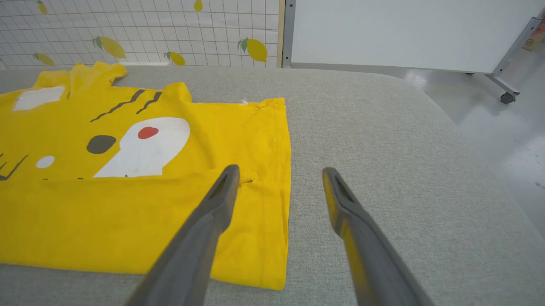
The distance from the garment seen at [128, 169] to the surface at [379, 279] is 0.244 m.
Measured from the camera, the surface at [475, 28] sits behind the surface at [241, 111] by 0.634 m.
The camera is separated from the garment seen at [128, 169] by 0.220 m.
The z-distance from the camera to the surface at [379, 279] is 0.058 m.
